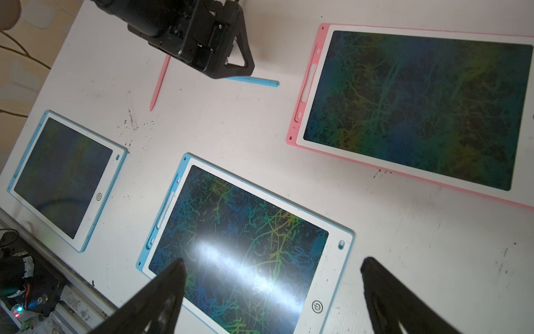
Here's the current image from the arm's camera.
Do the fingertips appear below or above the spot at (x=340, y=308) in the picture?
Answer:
The fingertips appear above the spot at (x=340, y=308) in the picture.
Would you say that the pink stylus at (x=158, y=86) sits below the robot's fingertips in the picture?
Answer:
No.
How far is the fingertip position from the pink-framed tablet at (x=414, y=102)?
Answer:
0.272 meters from the fingertips.
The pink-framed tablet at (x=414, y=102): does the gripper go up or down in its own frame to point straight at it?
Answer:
Go up.
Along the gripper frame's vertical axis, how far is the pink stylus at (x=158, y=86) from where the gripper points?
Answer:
The gripper's vertical error to the pink stylus at (x=158, y=86), expressed in its own frame, is 0.053 meters up.
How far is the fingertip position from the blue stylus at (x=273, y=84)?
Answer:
0.269 meters from the fingertips.
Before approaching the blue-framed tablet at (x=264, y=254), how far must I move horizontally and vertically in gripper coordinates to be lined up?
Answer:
It's 0.008 meters to the left and 0.130 meters down in the gripper's frame.
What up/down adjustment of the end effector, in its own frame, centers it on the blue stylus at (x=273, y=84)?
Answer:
In the gripper's frame, the vertical correction needed to align with the blue stylus at (x=273, y=84) is 0.062 meters up.
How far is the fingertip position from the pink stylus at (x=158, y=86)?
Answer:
0.393 meters from the fingertips.
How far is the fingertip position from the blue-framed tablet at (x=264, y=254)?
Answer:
0.175 meters from the fingertips.
